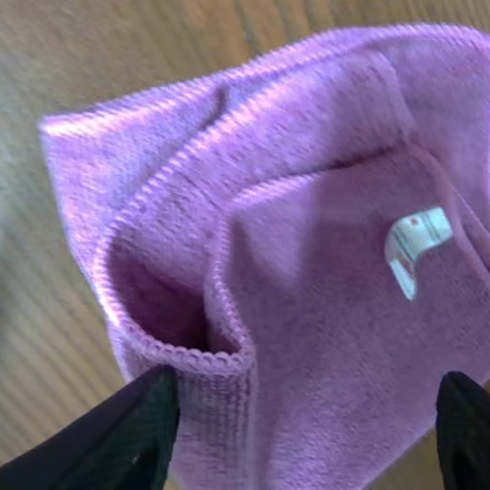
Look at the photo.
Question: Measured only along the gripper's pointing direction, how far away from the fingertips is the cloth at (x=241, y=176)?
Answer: about 7.5 centimeters

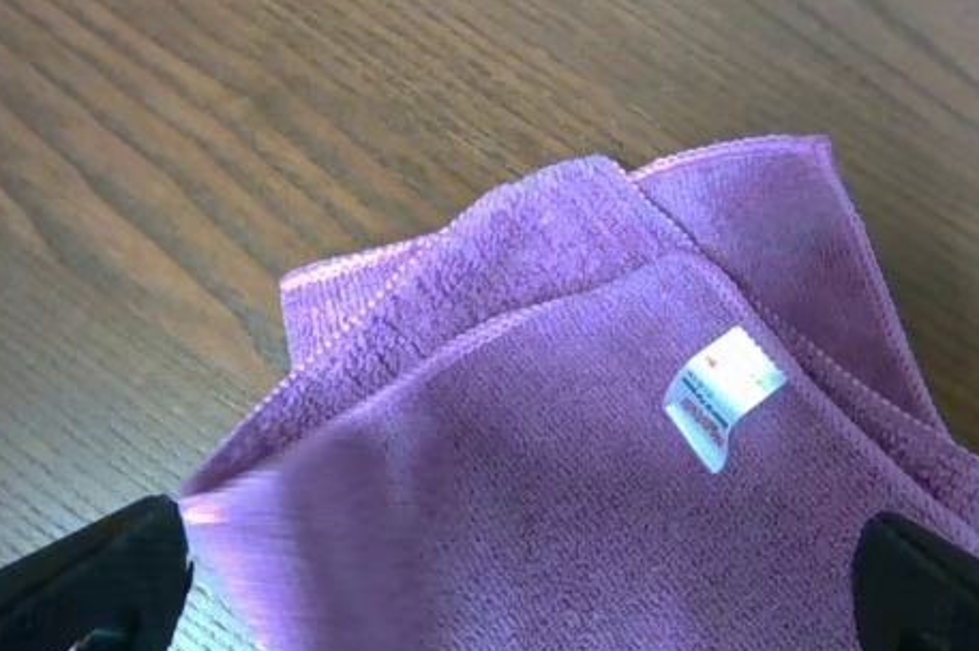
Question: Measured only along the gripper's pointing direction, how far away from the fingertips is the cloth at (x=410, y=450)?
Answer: about 7.1 centimeters

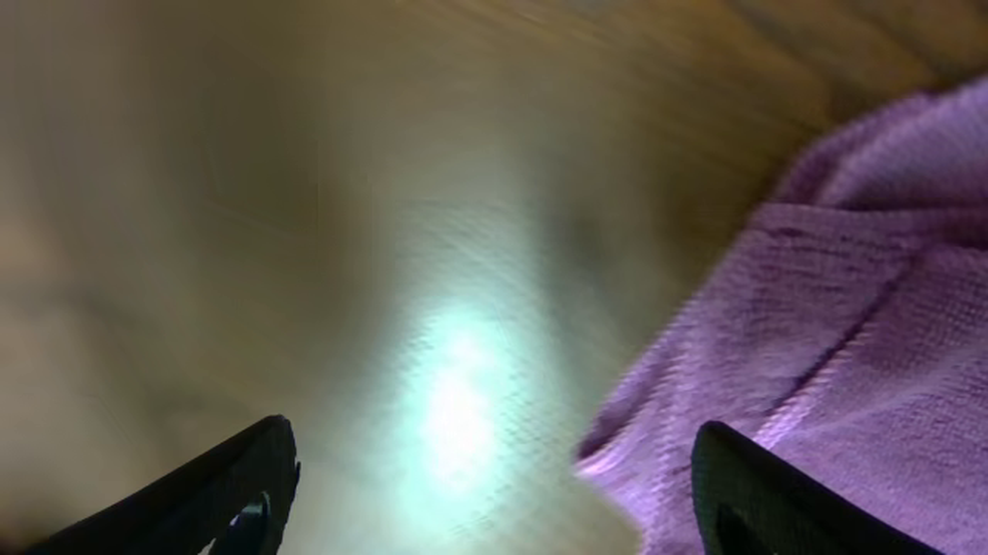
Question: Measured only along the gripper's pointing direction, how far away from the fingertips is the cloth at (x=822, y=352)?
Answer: about 4.4 centimeters

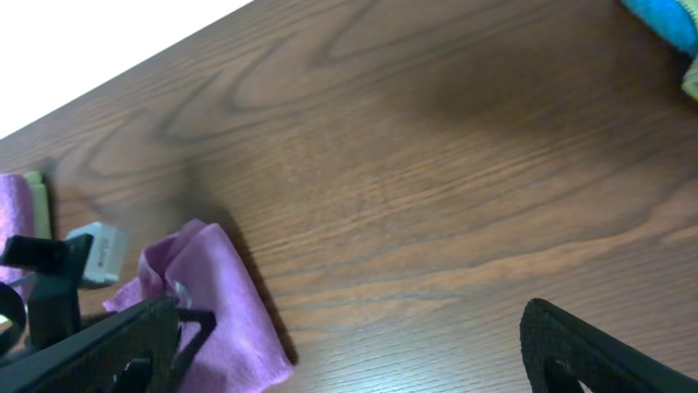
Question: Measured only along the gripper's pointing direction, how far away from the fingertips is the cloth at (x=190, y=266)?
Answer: about 19.3 centimeters

